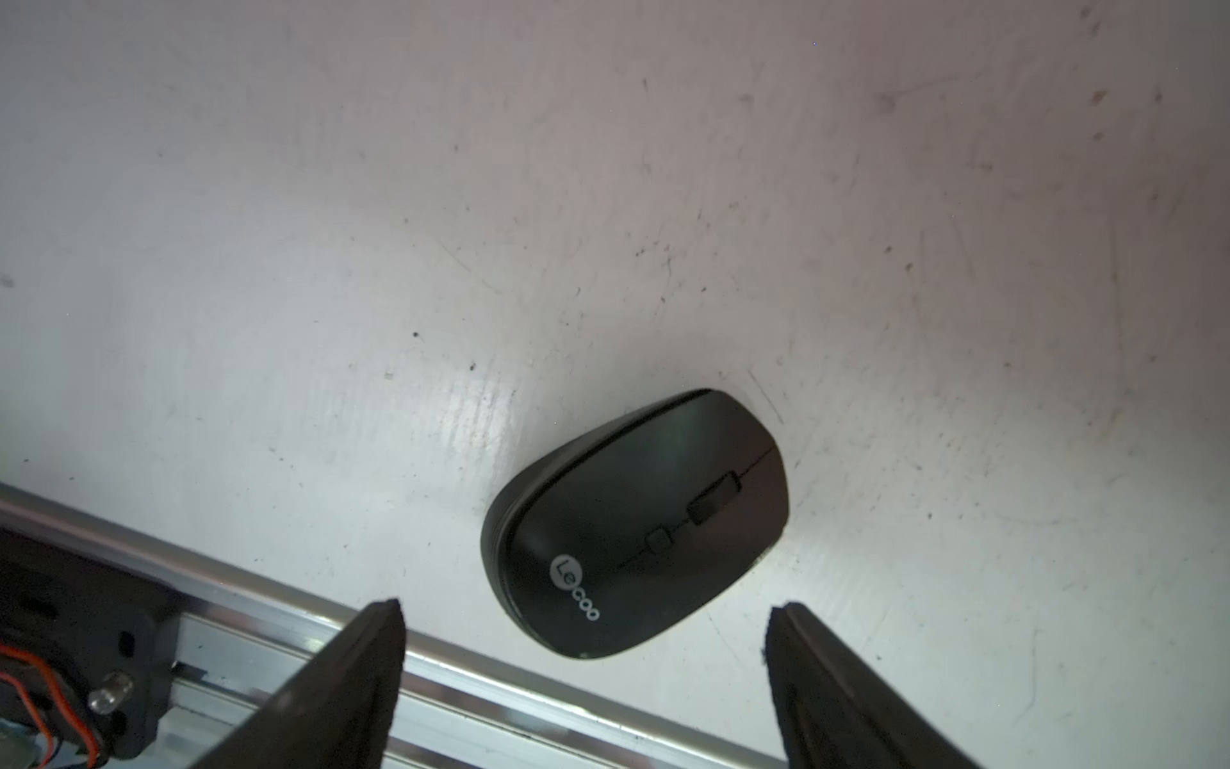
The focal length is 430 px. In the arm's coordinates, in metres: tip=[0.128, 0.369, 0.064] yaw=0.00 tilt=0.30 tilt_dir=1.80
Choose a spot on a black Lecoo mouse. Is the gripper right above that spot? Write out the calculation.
Black Lecoo mouse: at (639, 527)
Spot straight below the gripper: (606, 544)
Offset right in the image: about 0.010 m
Offset up in the image: about 0.005 m
Image right, in the arm's axes = (cos(yaw), sin(yaw)) = (cos(0.00), sin(0.00)) = (1.000, 0.000)
Image up, in the arm's axes = (-sin(yaw), cos(yaw)) = (0.000, 1.000)
Move = offset right * image right + offset up * image up = 0.010 * (1.000, 0.000) + 0.005 * (0.000, 1.000) = (0.010, 0.005) m
New position = tip + move = (0.128, 0.369) + (0.010, 0.005) = (0.138, 0.374) m
Distance to move = sqrt(0.010^2 + 0.005^2) = 0.011 m
Lined up (within 0.02 m)? 0.011 < 0.02, so yes
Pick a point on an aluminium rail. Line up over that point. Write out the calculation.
Aluminium rail: at (465, 673)
Spot straight below the gripper: (606, 544)
Offset right in the image: about -0.054 m
Offset up in the image: about -0.063 m
Image right, in the arm's axes = (cos(yaw), sin(yaw)) = (cos(0.00), sin(0.00)) = (1.000, 0.000)
Image up, in the arm's axes = (-sin(yaw), cos(yaw)) = (0.000, 1.000)
Move = offset right * image right + offset up * image up = -0.054 * (1.000, 0.000) + (-0.063) * (0.000, 1.000) = (-0.054, -0.063) m
New position = tip + move = (0.128, 0.369) + (-0.054, -0.063) = (0.074, 0.306) m
Distance to move = sqrt((-0.054)^2 + (-0.063)^2) = 0.083 m
Lined up before moving (within 0.02 m)? 0.083 >= 0.02, so no
